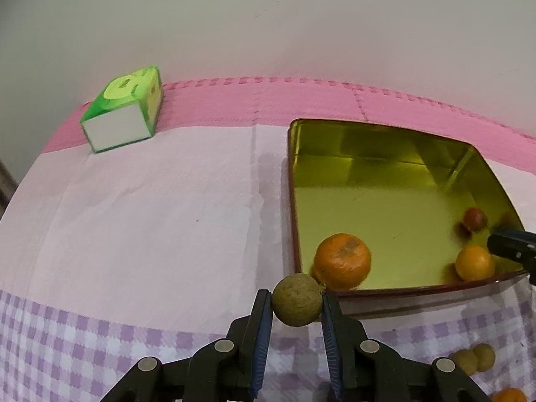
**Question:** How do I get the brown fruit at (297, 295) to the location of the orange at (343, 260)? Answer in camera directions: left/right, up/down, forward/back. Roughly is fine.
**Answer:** Right 1 in, up 0 in and forward 2 in

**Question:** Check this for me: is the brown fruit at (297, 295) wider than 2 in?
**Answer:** No

